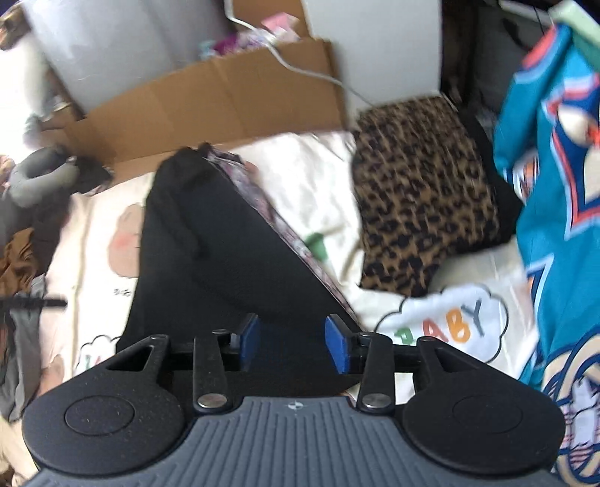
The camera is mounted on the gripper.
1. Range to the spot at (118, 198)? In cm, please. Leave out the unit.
61.5
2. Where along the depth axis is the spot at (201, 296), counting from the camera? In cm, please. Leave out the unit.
40.0
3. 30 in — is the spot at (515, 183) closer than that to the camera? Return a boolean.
true
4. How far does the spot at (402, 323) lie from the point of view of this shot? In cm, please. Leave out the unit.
32.3
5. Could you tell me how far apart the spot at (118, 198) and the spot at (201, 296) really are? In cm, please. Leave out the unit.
44.2
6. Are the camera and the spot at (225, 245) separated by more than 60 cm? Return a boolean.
false
